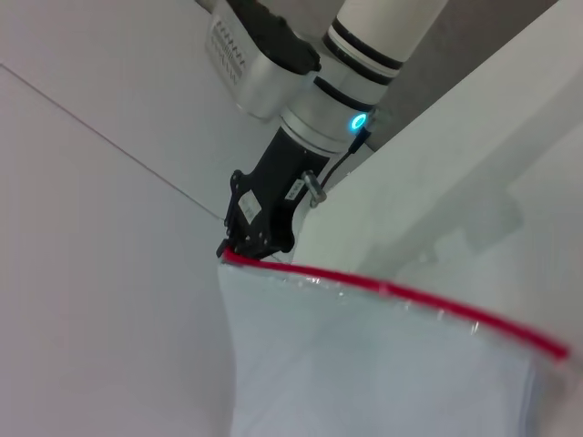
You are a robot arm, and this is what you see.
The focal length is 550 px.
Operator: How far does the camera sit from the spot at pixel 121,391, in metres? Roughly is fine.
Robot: Roughly 0.59 metres from the viewpoint.
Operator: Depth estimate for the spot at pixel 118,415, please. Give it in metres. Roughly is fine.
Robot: Roughly 0.57 metres from the viewpoint.
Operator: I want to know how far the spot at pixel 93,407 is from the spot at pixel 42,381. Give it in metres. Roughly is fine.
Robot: 0.06 metres
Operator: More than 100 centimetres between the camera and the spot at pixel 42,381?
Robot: nope
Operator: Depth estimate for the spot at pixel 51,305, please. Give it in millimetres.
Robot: I'd say 587 millimetres.
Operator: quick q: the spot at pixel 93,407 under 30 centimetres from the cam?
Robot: nope
